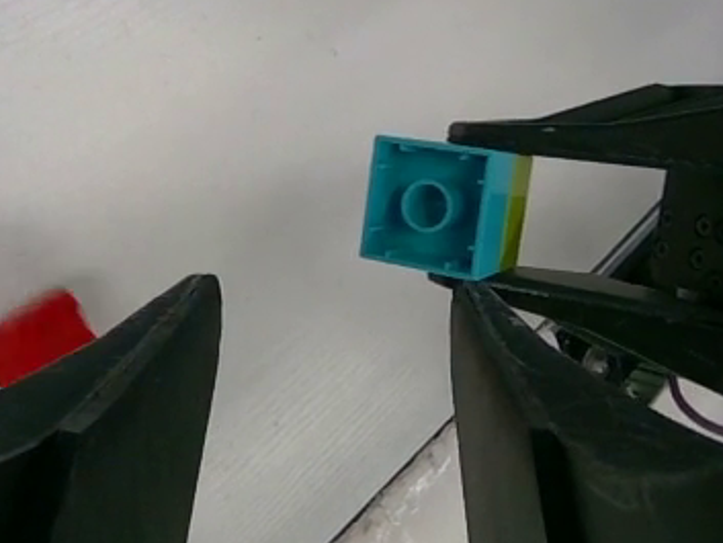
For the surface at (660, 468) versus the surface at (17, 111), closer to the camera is the surface at (660, 468).
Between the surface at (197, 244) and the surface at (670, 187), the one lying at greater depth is the surface at (197, 244).
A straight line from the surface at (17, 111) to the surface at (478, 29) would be 25.3 centimetres long.
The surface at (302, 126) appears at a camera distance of 38.3 centimetres.
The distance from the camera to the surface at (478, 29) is 44.2 centimetres.
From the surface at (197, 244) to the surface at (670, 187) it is 20.6 centimetres.
